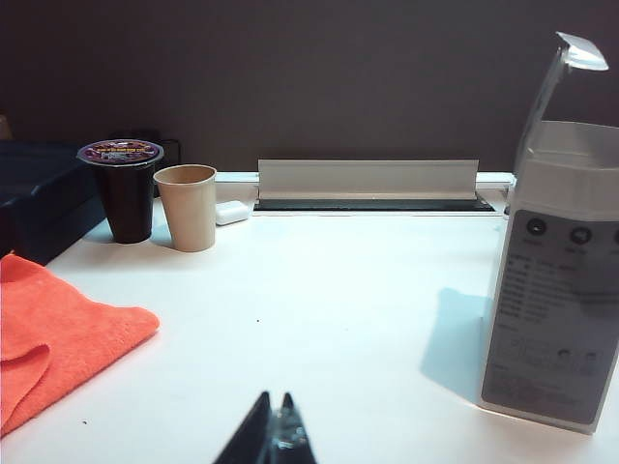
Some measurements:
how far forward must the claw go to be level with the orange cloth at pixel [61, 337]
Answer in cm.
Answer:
22.8 cm
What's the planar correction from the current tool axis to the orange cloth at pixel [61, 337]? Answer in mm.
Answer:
218 mm to the left and 189 mm down
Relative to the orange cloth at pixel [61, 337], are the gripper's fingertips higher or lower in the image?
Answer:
lower
